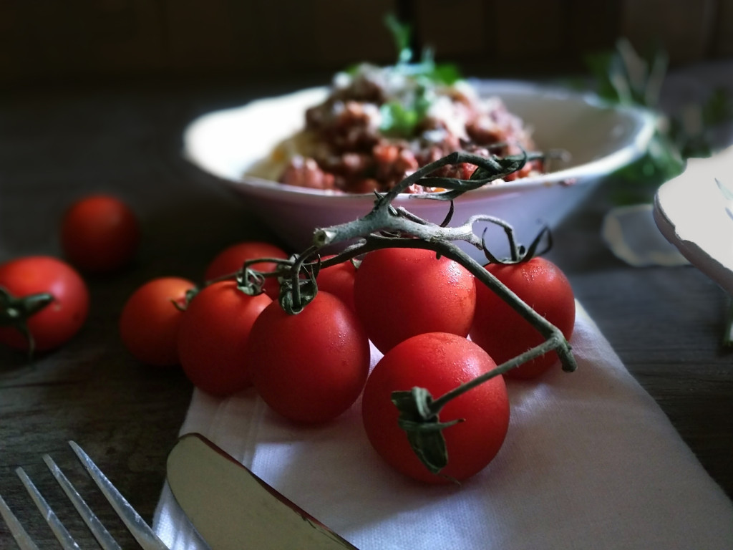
Q: How much does the blurred tomato @ column 154, row 319 measure along its longest side (centimeters)? Format: JSON
A: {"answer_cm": 2.9}
Q: Estimate the camera's range to the cherry tomato @ column 437, row 379. (in centimeters) Format: JSON
A: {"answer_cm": 25.9}
Q: Please work out how wide the tomato stem calyx @ column 423, row 427 is. (in centimeters) Format: JSON
A: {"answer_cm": 1.4}
